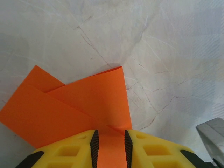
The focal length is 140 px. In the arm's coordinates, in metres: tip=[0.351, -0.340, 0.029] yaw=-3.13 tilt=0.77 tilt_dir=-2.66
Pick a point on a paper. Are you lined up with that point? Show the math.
Paper: pixel (80, 101)
Spot straight below the gripper: (106, 133)
Offset right in the picture: about -0.019 m
Offset up in the picture: about 0.026 m
Picture right, in the arm's axes = (cos(yaw), sin(yaw)) = (cos(-3.13), sin(-3.13)) = (-1.000, -0.012)
Picture up, in the arm's axes = (-sin(yaw), cos(yaw)) = (0.012, -1.000)
Move = offset right * picture right + offset up * picture up = -0.019 * (-1.000, -0.012) + 0.026 * (0.012, -1.000) = (0.019, -0.026) m
New position = tip + move = (0.351, -0.340) + (0.019, -0.026) = (0.370, -0.366) m
Length of the move = sqrt(0.019^2 + (-0.026)^2) = 0.032 m
Lined up (within 0.02 m)? 0.032 >= 0.02, so no
